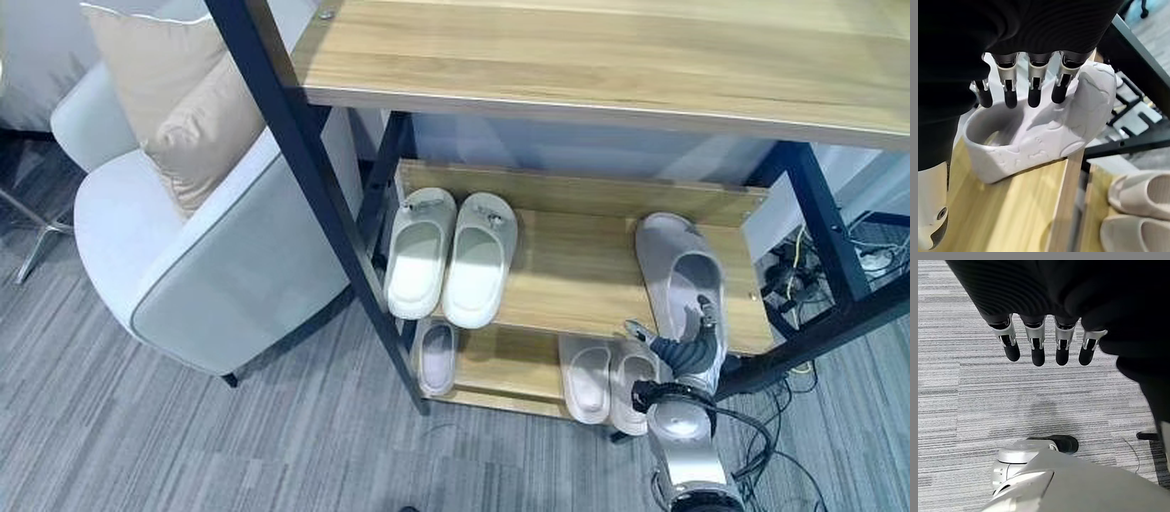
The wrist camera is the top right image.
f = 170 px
Q1. What is the depth separation between the surface at 1137,243 and the surface at 1089,210, the farther of the two, in cm?
A1. approximately 11.4 cm

Q2. What is the depth separation between the surface at 1100,11 and the surface at 1094,128, the farther of the two, in cm?
A2. approximately 7.6 cm

Q3. What is the depth separation between the surface at 1074,68 and the surface at 1035,166, the farther of the two, in cm?
A3. approximately 5.5 cm

